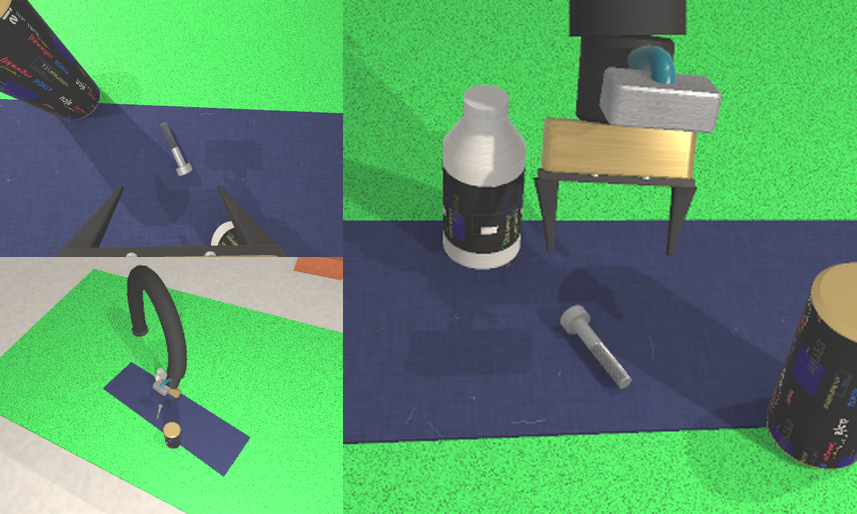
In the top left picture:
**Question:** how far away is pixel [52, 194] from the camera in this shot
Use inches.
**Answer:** roughly 6.0 inches

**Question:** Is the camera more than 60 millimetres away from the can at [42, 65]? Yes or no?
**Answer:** yes

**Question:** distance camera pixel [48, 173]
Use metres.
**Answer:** roughly 0.158 metres

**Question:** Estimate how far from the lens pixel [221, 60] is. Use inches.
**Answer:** roughly 8.8 inches

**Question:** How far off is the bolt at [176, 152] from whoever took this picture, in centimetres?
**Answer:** roughly 16.3 centimetres

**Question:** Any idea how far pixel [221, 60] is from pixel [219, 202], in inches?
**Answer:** roughly 8.5 inches

